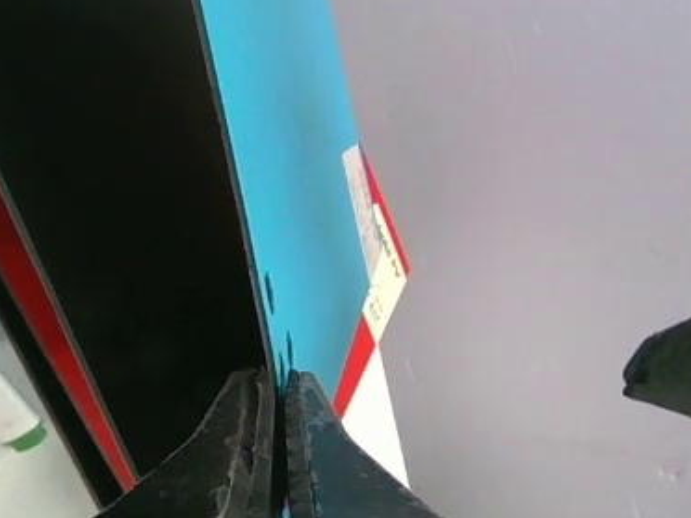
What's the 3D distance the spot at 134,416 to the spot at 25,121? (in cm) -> 5.7 centimeters
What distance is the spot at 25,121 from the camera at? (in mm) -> 134 millimeters.
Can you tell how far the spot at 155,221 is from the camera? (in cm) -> Estimated at 13.7 centimeters.
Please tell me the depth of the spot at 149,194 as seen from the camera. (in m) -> The depth is 0.136 meters.
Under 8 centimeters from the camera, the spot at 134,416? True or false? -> False
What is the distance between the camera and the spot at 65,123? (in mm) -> It's roughly 134 millimeters from the lens.
